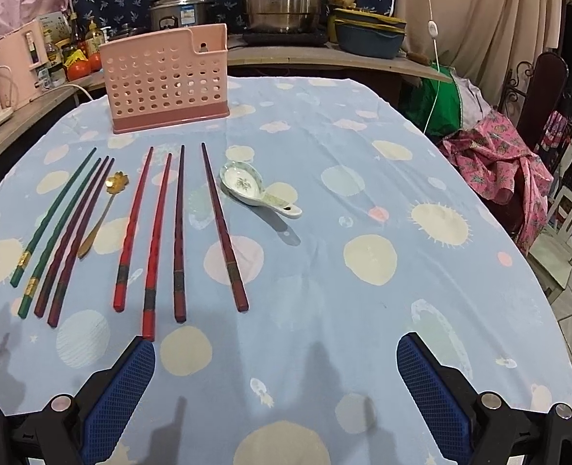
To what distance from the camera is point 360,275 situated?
0.218 m

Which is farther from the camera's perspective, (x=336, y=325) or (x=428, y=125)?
(x=428, y=125)

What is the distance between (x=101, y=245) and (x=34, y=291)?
78 millimetres

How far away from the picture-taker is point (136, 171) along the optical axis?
31.5cm

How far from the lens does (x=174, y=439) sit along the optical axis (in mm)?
128

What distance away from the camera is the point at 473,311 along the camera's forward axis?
0.645 ft

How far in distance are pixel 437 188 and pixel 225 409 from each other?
0.990 ft

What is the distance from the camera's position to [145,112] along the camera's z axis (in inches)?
15.29

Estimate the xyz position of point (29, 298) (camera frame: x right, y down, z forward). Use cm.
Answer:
(-21.8, 5.1, 18.2)

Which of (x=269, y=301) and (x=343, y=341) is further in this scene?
(x=269, y=301)

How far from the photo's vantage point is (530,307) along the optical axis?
198 millimetres

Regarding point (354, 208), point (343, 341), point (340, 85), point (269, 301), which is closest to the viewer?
point (343, 341)

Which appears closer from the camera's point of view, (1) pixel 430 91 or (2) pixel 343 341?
(2) pixel 343 341

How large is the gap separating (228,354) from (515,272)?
0.268m

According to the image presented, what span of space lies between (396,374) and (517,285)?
0.164 m

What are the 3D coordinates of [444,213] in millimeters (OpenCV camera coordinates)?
(163, -22, 279)

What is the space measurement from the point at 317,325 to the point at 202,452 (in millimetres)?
107

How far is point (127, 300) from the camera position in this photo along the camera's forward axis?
7.59 inches

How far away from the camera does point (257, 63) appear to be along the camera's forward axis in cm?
69.7

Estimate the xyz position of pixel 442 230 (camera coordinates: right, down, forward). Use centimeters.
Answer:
(14.9, -0.5, 26.0)

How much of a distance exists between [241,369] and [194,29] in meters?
0.461

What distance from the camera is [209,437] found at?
131mm

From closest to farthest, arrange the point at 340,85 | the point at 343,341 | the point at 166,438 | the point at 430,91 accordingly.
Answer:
1. the point at 166,438
2. the point at 343,341
3. the point at 340,85
4. the point at 430,91
